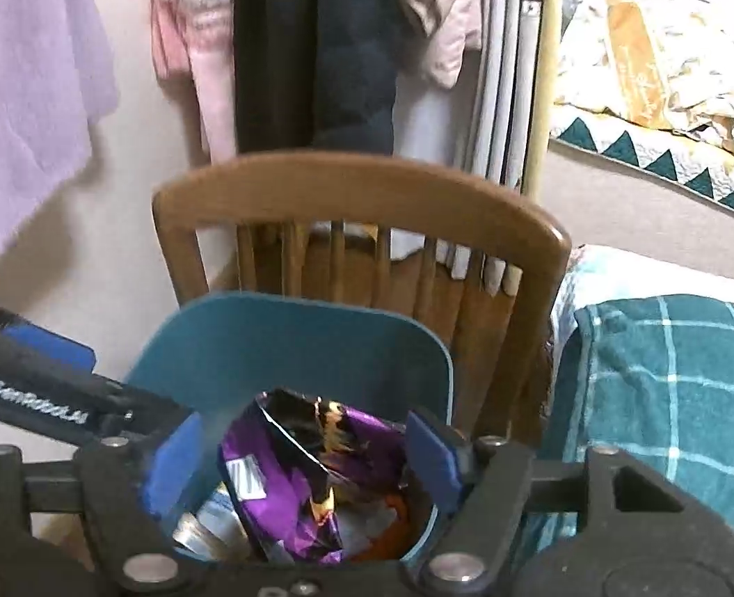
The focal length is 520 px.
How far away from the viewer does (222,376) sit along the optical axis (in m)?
0.367

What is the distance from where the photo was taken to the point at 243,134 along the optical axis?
39.43 inches

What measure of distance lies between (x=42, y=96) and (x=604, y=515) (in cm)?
62.1

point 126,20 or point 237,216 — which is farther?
point 126,20

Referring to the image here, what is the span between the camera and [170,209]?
1.491 feet

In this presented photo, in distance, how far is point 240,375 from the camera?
376 mm

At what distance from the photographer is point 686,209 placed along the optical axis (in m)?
1.308

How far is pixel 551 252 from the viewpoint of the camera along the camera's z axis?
1.544 ft

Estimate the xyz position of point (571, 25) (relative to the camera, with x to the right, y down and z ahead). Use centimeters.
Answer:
(63.4, -80.9, 131.8)

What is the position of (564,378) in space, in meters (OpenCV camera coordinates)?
(0.261, 0.104, 0.643)

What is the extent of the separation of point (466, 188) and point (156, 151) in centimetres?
80.6

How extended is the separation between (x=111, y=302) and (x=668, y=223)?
1498mm

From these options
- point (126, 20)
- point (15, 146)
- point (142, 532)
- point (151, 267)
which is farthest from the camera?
point (151, 267)

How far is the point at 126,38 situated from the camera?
817 mm

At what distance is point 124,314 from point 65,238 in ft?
0.878

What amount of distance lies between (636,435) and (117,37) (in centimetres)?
101.0

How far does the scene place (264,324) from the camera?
1.153ft

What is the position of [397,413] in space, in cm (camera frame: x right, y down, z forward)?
(2.3, 8.5, 37.9)

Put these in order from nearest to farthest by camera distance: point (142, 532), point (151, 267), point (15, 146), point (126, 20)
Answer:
point (142, 532)
point (15, 146)
point (126, 20)
point (151, 267)

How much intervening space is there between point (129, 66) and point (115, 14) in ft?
0.371

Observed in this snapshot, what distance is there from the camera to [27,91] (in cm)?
44.9

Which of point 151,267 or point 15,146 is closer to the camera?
point 15,146

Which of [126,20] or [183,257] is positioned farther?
[126,20]
